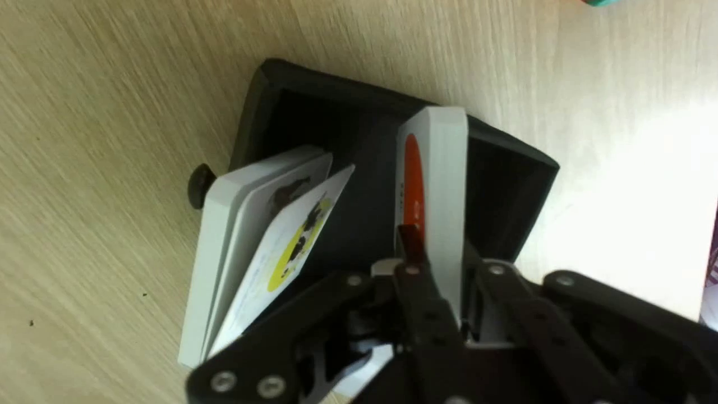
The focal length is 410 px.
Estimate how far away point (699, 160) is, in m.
0.354
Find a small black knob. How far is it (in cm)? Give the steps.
Location: (203, 177)
Opposite edges: (190, 204), (208, 166)
Span in the image = sqrt((208 - 190)**2 + (204 - 166)**2) = 42 px
Real span ~ 2.5 cm
Distance = focal length * real span / span in the image = 410 * 2.5 / 42 = 24.4 cm
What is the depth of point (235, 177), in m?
0.166
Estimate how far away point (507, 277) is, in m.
0.124
